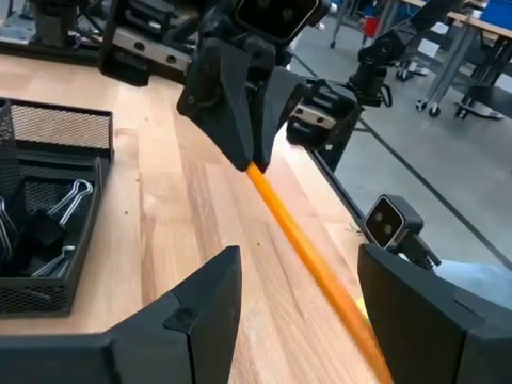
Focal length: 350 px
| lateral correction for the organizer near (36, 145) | left by 24.5cm |
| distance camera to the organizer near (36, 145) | 34.9cm |
